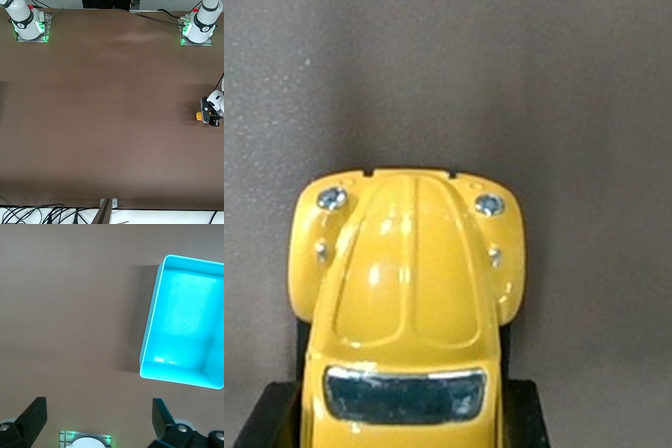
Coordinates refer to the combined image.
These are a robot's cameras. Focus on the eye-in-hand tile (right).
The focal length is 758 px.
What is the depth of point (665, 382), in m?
0.174
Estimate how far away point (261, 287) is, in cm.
16.3
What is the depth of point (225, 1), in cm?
15.6
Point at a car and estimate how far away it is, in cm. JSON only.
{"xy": [400, 390], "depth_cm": 13.2}
